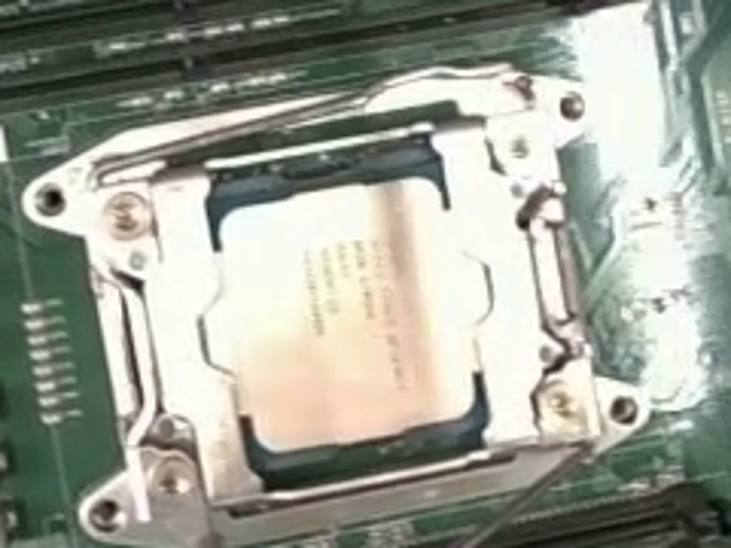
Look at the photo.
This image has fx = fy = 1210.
Query: The pale square chip @ 354,299 is how far from the camera (millimeters)?
Result: around 207 mm
Query: Determine the physical width of the pale square chip @ 354,299. Give it in millimeters.
Result: around 49 mm
